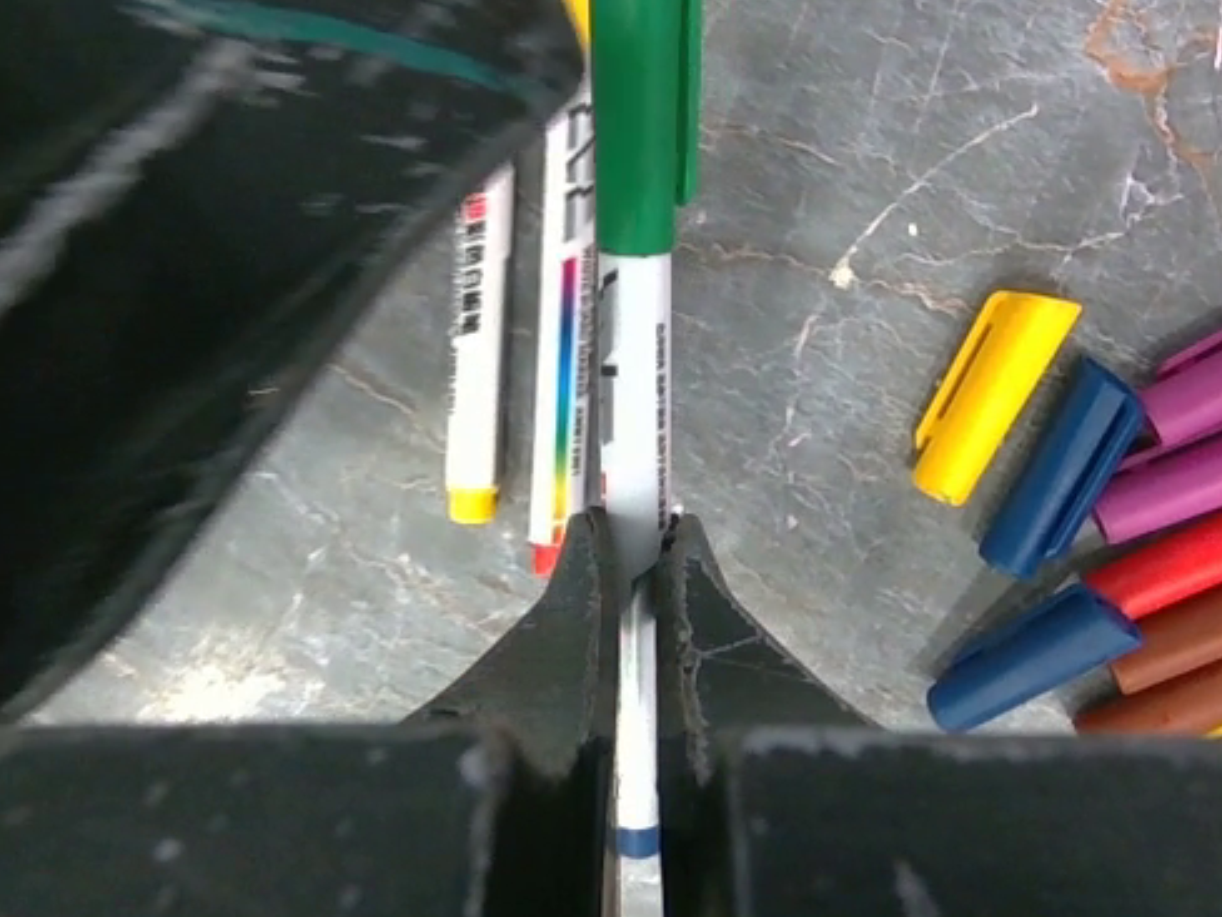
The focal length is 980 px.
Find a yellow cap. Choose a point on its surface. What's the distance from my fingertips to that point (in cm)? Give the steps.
Where the fingertips would meet: at (643, 547), depth ≈ 14.9 cm
Yellow cap: at (1020, 326), depth ≈ 17.1 cm
Forward = object depth − fingertip depth = 17.1 − 14.9 = 2.2 cm
Right of the fingertips ≈ 6.6 cm
Down from the fingertips ≈ -3.6 cm
Total distance = √(forward² + right² + down²) = √(2.2² + 6.6² + (-3.6)²) = 7.8 cm
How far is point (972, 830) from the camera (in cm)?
3.3
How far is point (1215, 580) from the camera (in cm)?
17.5
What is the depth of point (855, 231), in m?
0.181
